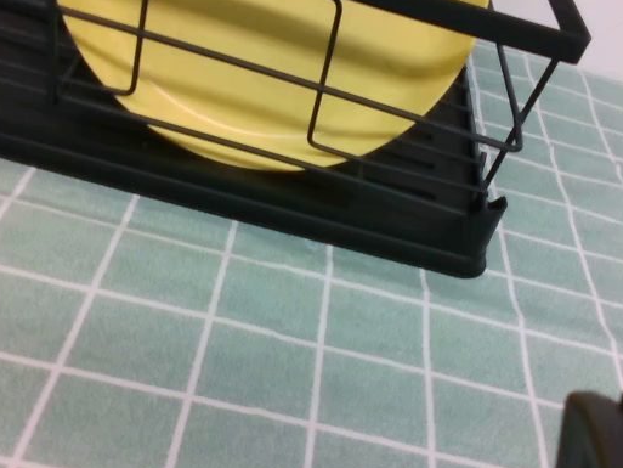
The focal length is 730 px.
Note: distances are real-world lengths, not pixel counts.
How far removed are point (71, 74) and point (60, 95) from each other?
2.4cm

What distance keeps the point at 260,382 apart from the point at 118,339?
2.36 inches

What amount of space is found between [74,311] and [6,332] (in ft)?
0.088

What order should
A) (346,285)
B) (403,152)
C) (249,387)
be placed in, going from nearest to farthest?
(249,387) → (346,285) → (403,152)

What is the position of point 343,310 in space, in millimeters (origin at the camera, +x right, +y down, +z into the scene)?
(15, 36, 344)

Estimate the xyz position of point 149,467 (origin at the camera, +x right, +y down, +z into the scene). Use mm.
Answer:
(-57, 83, 263)

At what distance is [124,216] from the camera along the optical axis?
0.348m

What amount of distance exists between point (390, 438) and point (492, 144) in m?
0.155

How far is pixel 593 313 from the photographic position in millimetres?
397

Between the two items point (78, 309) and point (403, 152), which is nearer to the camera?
point (78, 309)

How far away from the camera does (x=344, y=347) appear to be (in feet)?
1.076

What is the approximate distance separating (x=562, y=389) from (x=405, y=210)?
0.117m

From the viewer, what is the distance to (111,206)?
350 millimetres

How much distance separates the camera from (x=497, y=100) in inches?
20.93

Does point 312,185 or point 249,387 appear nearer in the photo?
point 249,387

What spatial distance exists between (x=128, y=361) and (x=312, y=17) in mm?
182

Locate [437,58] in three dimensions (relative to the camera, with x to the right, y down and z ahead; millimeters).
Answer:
(60, -84, 352)

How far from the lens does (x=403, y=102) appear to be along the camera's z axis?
1.207ft

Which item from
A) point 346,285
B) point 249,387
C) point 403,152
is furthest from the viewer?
point 403,152

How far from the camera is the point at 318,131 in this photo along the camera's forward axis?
38.2 cm

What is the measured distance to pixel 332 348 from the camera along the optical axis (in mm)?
325

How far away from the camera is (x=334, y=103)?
0.376m

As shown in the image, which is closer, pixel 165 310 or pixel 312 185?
pixel 165 310
